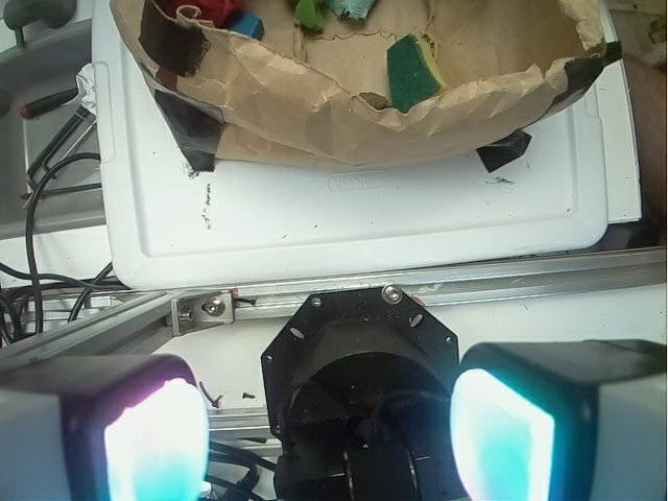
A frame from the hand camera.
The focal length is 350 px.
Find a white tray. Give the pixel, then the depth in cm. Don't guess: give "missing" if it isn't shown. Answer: (365, 223), 27.9cm
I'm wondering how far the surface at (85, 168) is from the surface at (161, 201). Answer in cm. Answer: 8.5cm.
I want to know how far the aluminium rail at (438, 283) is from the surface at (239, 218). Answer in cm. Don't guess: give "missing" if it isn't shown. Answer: 17.0cm.
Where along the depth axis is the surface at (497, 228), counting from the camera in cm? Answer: 27.9cm.
